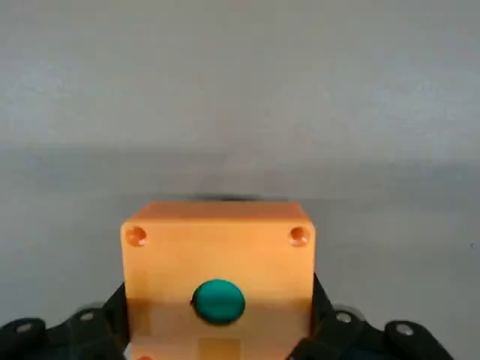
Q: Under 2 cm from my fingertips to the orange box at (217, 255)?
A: No.
